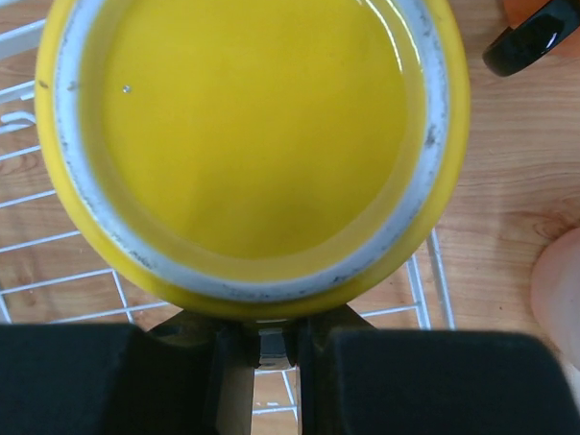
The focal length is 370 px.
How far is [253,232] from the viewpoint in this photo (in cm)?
6.9

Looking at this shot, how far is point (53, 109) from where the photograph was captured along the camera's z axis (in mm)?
63

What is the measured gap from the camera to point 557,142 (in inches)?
8.36

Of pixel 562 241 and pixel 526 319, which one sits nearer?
pixel 562 241

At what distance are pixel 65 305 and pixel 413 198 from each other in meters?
0.30

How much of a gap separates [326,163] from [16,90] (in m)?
0.28

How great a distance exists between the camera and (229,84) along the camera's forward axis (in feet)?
0.22

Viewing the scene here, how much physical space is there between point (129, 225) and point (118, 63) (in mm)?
29

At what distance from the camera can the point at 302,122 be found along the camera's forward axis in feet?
0.22

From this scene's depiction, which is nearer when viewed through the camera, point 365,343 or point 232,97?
point 365,343

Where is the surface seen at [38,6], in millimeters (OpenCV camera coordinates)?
(-163, -137, 240)

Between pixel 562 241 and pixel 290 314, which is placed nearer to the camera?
pixel 290 314

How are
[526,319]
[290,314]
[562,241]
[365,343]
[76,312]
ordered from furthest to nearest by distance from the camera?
[76,312]
[526,319]
[562,241]
[290,314]
[365,343]

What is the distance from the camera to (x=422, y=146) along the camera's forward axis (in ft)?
0.21

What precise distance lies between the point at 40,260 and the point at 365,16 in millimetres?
304

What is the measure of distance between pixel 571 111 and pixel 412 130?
20.4 cm

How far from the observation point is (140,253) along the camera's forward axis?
0.07m

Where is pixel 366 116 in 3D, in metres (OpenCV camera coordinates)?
(0.014, -0.018, 0.066)

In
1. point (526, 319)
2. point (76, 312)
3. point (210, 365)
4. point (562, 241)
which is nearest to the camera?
point (210, 365)

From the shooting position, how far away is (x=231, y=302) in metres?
0.08

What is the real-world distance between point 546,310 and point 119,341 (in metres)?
0.24

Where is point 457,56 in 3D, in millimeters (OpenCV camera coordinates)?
(30, -28, 65)

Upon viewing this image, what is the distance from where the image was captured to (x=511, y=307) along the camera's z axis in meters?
0.24
